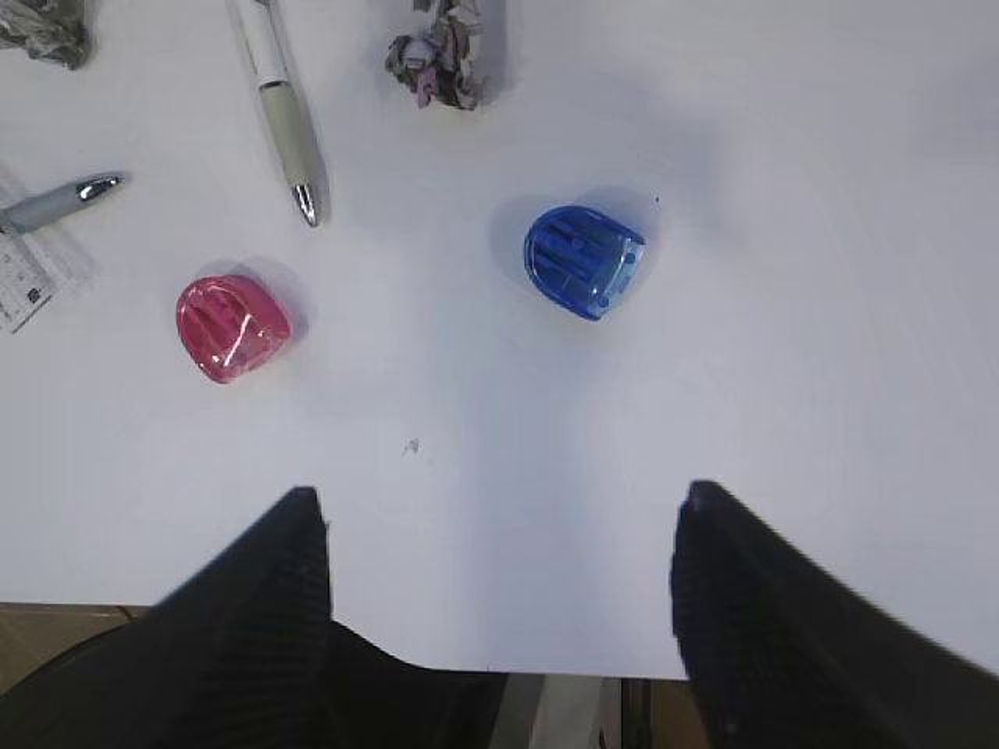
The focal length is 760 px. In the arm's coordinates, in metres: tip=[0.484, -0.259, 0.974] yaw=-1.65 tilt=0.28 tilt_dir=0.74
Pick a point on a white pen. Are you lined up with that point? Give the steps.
White pen: pixel (283, 110)
Spot straight below the gripper: (579, 311)
Error right in the picture ≈ -0.115 m
Error up in the picture ≈ 0.071 m
Picture right, in the arm's axes = (cos(yaw), sin(yaw)) = (cos(-1.65), sin(-1.65)) = (-0.079, -0.997)
Picture up, in the arm's axes = (-sin(yaw), cos(yaw)) = (0.997, -0.079)
Move = error right × picture right + error up × picture up = -0.115 × (-0.079, -0.997) + 0.071 × (0.997, -0.079) = (0.080, 0.109) m
Target = tip + move = (0.484, -0.259) + (0.080, 0.109) = (0.564, -0.150) m
Length of the move = √(0.080² + 0.109²) = 0.135 m
Lined up (within 0.02 m)? 0.135 ≥ 0.02, so no
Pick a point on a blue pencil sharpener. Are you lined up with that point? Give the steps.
Blue pencil sharpener: pixel (581, 256)
Spot straight below the gripper: (579, 311)
Error right in the picture ≈ 0.000 m
Error up in the picture ≈ 0.019 m
Picture right, in the arm's axes = (cos(yaw), sin(yaw)) = (cos(-1.65), sin(-1.65)) = (-0.079, -0.997)
Picture up, in the arm's axes = (-sin(yaw), cos(yaw)) = (0.997, -0.079)
Move = error right × picture right + error up × picture up = 0.000 × (-0.079, -0.997) + 0.019 × (0.997, -0.079) = (0.019, -0.002) m
Target = tip + move = (0.484, -0.259) + (0.019, -0.002) = (0.503, -0.261) m
Length of the move = √(0.019² + (-0.002)²) = 0.019 m
Lined up (within 0.02 m)? 0.019 < 0.02, so yes
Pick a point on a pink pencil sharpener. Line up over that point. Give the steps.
Pink pencil sharpener: pixel (234, 326)
Spot straight below the gripper: (579, 311)
Error right in the picture ≈ -0.135 m
Error up in the picture ≈ -0.011 m
Picture right, in the arm's axes = (cos(yaw), sin(yaw)) = (cos(-1.65), sin(-1.65)) = (-0.079, -0.997)
Picture up, in the arm's axes = (-sin(yaw), cos(yaw)) = (0.997, -0.079)
Move = error right × picture right + error up × picture up = -0.135 × (-0.079, -0.997) + (-0.011) × (0.997, -0.079) = (0.000, 0.135) m
Target = tip + move = (0.484, -0.259) + (0.000, 0.135) = (0.484, -0.124) m
Length of the move = √(0.000² + 0.135²) = 0.135 m
Lined up already (within 0.02 m)? 0.135 ≥ 0.02, so no
